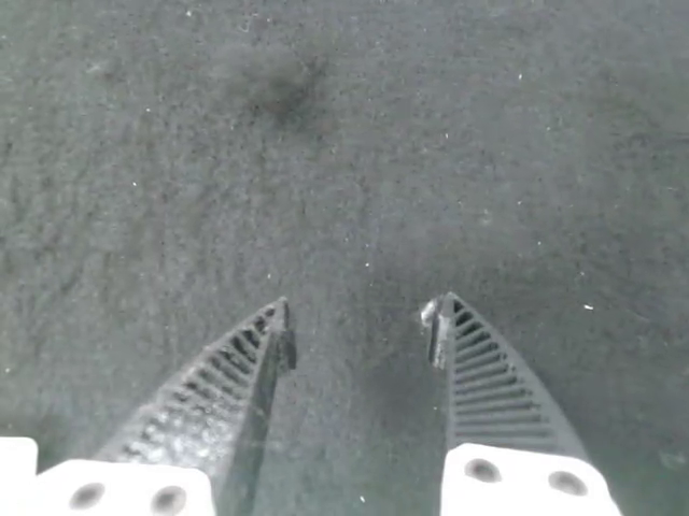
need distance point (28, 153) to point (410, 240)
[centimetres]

Point (410, 240) lies at a distance from point (28, 153) of about 14.1 centimeters.

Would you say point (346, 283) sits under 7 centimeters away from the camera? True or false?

False.

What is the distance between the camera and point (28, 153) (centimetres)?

Seen from the camera, point (28, 153) lies at a depth of 17.8 centimeters.

